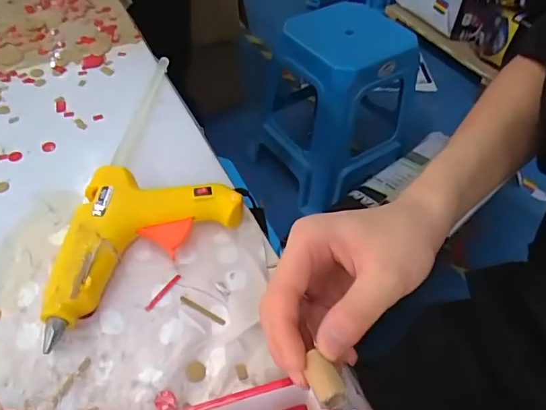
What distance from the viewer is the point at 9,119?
483mm

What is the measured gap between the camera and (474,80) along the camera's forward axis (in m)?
1.681

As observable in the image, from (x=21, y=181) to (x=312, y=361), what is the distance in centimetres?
35.2

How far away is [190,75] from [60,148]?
1.199 meters

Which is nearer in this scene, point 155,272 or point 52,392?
point 52,392

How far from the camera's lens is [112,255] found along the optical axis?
34.9cm

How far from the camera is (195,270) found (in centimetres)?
36.8

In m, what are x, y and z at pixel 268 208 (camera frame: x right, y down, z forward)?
(-0.018, 0.013, 1.607)

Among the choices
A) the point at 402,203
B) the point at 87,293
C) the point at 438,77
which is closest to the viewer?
the point at 402,203

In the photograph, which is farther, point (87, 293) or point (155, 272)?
point (155, 272)

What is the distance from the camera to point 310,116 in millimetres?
1668

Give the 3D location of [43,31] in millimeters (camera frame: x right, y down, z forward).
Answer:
(-320, -242, 603)

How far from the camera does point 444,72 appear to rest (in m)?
1.652

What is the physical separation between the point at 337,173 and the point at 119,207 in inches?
43.12

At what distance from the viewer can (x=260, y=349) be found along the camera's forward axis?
0.327 metres

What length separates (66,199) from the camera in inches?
16.17

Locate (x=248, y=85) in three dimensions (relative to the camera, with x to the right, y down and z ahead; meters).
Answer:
(-0.102, -0.480, 1.797)

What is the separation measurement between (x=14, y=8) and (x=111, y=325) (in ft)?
1.830

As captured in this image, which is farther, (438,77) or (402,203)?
(438,77)

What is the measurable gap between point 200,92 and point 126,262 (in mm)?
1397

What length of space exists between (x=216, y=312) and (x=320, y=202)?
115.9 cm

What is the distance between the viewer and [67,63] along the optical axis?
55.4cm

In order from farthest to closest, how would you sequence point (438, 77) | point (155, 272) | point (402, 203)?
1. point (438, 77)
2. point (155, 272)
3. point (402, 203)
